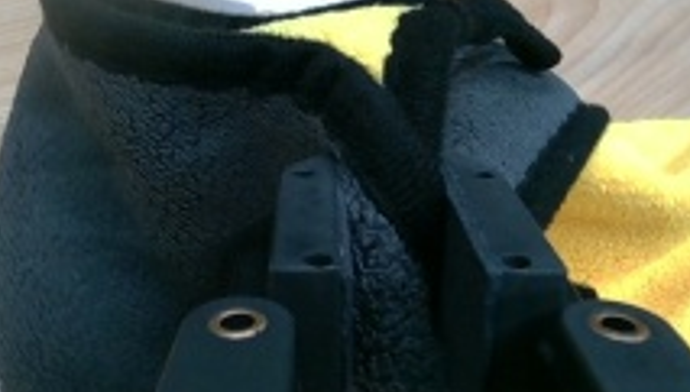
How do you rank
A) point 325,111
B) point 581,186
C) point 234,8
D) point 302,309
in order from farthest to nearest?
point 234,8 > point 581,186 > point 325,111 > point 302,309

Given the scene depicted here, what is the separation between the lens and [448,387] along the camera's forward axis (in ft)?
0.299

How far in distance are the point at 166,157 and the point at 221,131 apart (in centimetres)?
1.1

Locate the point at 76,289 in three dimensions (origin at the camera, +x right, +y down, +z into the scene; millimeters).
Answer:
(-49, 17, 125)

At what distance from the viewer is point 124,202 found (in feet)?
0.433

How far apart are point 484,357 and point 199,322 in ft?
0.104

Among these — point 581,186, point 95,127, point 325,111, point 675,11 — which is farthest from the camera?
point 675,11

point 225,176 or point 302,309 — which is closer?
point 302,309

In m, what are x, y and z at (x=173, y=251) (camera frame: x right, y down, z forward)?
(-0.030, 0.010, 0.123)

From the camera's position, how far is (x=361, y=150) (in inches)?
3.88

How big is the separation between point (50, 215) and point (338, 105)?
69mm

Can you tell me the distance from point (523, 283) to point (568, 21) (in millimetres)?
284

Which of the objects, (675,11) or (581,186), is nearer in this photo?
(581,186)

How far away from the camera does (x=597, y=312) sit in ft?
0.243

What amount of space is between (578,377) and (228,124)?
0.073 metres

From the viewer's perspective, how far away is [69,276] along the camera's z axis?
127 millimetres

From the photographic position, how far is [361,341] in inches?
3.58

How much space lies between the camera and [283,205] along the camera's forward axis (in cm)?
9.0

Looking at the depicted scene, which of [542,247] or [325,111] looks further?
[325,111]

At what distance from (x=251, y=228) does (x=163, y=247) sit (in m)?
0.019

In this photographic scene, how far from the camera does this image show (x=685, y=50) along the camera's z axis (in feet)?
1.132

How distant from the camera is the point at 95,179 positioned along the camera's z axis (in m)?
0.138

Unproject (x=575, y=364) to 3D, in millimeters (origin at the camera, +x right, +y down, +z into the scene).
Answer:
(22, 16, 68)
